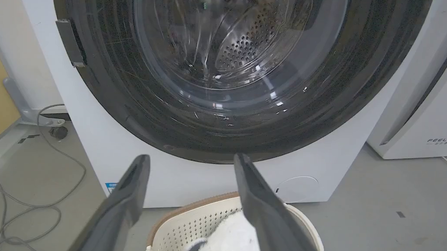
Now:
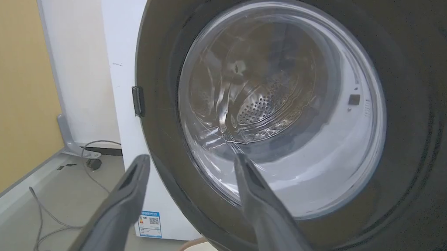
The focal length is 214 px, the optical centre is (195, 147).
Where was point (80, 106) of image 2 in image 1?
[28, 66]
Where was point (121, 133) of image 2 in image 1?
[60, 91]
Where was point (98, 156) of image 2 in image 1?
[62, 123]
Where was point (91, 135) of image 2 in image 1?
[49, 99]
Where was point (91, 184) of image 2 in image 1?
[57, 156]
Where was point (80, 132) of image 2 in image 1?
[36, 97]
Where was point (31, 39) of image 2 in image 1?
out of view
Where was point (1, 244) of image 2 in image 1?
out of view
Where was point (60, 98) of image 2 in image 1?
[1, 59]
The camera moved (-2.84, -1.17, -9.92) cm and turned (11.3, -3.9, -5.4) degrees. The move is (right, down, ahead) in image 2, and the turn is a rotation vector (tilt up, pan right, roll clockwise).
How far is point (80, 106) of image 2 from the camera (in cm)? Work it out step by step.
Same point in image 1: (28, 66)
Lens distortion: too large to triangulate
Depth ≈ 104.1 cm
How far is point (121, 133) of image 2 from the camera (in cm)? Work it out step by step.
Same point in image 1: (60, 91)
Lens distortion: small
Without the rotation = (60, 91) rotated by (-11.3, 3.9, 5.4) degrees = (87, 125)
Disparity in x = 87 - 121 = -34 px
Pixels from centre = 87 - 195 = -108 px
Depth = (focal length * move right - pixels from centre * move ahead) / disparity = (214 * (-2.84) - (-108) * (-9.92)) / (-34) = (-607.76 - 1071.36) / (-34) = -1679.12 / (-34) = 49.4 cm
